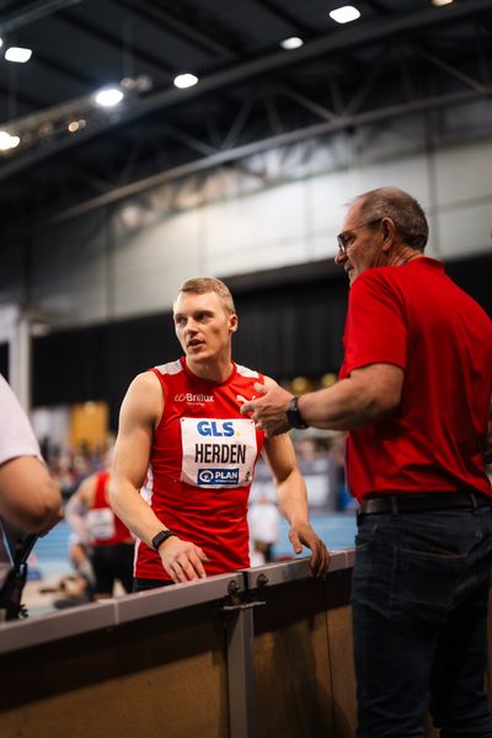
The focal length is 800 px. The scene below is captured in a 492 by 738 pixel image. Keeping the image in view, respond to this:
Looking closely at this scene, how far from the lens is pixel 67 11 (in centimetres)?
1268

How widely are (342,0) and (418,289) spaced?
2000 millimetres

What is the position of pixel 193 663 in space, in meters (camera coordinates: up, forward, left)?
(-0.70, 1.90, 0.12)

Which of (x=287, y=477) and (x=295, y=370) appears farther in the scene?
(x=295, y=370)

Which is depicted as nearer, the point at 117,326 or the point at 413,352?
the point at 413,352

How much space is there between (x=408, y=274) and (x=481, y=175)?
43.7 feet

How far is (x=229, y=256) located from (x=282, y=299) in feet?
5.41

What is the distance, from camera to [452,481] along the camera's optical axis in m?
1.84

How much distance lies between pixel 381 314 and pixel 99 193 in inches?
738

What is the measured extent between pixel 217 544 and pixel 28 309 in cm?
1783

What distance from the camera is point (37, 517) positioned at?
4.83 feet

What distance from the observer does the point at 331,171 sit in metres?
16.0

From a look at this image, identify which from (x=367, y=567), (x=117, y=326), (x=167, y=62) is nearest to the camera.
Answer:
(x=367, y=567)

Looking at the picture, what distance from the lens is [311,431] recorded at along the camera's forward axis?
19.9 meters

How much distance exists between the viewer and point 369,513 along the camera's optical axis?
186 centimetres

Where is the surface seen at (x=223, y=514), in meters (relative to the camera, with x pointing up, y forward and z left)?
(-0.50, 2.75, 0.08)

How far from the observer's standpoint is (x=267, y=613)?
2.14 metres

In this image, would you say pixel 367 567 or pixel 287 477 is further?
pixel 287 477

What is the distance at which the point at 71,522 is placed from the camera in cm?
716

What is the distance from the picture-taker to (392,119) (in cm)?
1534

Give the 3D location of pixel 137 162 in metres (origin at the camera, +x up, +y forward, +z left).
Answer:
(4.93, 19.14, 2.60)

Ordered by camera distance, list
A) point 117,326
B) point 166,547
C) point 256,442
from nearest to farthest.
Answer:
point 166,547 → point 256,442 → point 117,326

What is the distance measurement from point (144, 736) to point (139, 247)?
17659mm
